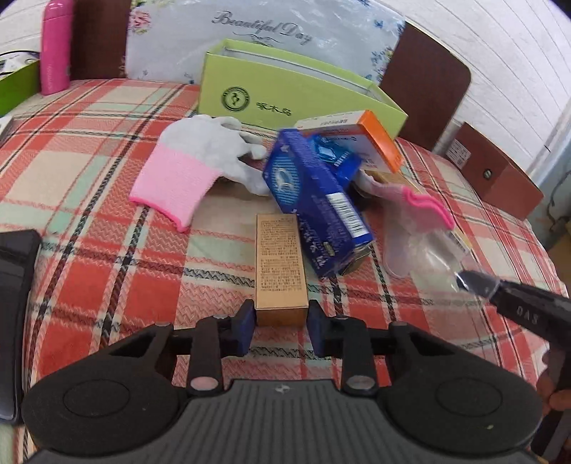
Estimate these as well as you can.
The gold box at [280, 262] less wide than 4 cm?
yes
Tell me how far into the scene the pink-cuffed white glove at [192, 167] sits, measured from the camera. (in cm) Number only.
19.8
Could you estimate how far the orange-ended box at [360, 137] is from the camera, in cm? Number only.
21.0
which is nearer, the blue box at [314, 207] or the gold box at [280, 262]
gold box
